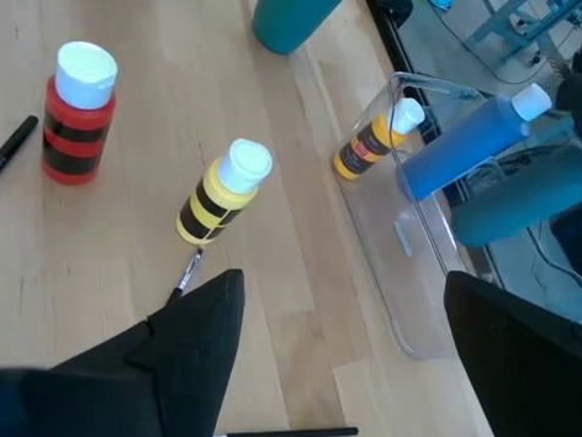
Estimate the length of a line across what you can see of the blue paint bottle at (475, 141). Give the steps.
Real span ≈ 4.9 cm
Endpoints: (461, 118), (487, 161)
Span in pixels = √((487 − 461)² + (161 − 118)²) = 50 px
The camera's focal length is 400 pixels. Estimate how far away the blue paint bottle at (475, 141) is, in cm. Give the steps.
Depth = focal length × real span ÷ span in pixels = 400 × 4.9 ÷ 50 = 39.2 cm
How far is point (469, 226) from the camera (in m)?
0.39
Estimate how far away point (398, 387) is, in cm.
34.3
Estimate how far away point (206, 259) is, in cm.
29.8
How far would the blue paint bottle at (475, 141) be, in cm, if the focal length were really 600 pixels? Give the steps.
Depth = focal length × real span ÷ span in pixels = 600 × 4.9 ÷ 50 = 58.8 cm
